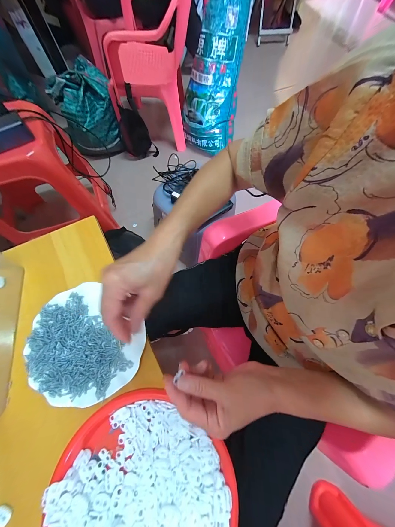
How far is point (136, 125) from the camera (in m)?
0.98
